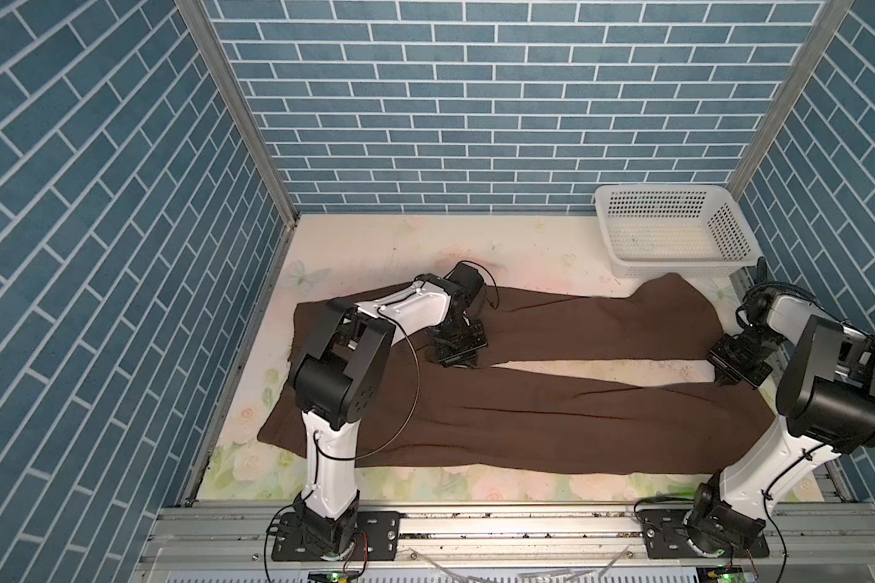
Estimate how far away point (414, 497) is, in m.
0.797
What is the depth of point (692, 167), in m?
1.160
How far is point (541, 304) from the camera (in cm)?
104.7
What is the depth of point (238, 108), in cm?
98.4
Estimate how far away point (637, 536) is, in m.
0.763
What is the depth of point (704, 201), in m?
1.176
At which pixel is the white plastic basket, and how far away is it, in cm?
(647, 231), 119.9 cm
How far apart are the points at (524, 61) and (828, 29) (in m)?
0.582
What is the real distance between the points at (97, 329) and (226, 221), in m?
0.378
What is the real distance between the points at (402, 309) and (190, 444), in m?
0.583
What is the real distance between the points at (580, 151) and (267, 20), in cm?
72.5
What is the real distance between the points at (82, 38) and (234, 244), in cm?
47.4
